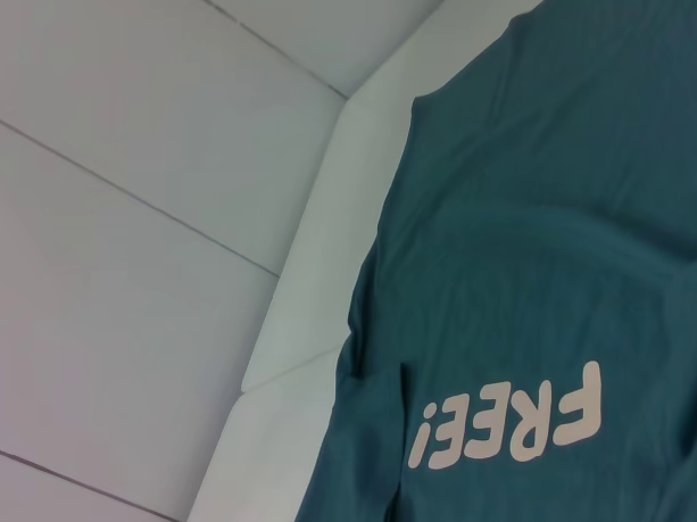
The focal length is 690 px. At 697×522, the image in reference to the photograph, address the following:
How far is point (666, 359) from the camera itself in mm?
357

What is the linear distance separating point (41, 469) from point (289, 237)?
1.605ft

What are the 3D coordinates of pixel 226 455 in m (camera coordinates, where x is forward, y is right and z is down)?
(0.871, -0.153, 0.245)

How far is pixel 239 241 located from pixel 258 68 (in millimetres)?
303

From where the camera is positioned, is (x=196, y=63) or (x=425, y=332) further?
(x=196, y=63)

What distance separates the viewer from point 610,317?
0.407m

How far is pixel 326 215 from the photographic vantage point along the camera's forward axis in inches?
40.01

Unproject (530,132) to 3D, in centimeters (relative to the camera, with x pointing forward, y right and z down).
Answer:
(60.1, 15.8, -11.2)

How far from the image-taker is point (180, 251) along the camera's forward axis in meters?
1.019

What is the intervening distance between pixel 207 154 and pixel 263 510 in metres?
0.584

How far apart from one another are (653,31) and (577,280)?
209 millimetres

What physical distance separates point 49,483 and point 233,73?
0.668 m

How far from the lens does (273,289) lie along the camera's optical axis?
42.89 inches

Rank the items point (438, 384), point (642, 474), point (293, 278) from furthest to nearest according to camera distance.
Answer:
point (293, 278) → point (438, 384) → point (642, 474)

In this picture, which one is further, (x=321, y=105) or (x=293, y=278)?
(x=321, y=105)

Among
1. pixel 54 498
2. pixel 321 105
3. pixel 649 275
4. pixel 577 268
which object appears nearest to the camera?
pixel 649 275

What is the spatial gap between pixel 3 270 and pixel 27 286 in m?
0.034

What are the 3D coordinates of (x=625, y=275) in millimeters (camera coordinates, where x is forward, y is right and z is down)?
(411, 165, 9)

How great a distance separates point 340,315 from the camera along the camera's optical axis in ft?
2.525

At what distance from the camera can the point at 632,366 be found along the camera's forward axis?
37.4cm

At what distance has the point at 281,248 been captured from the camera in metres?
1.112

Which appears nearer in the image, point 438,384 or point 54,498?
point 438,384

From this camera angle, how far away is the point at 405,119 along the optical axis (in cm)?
92.0
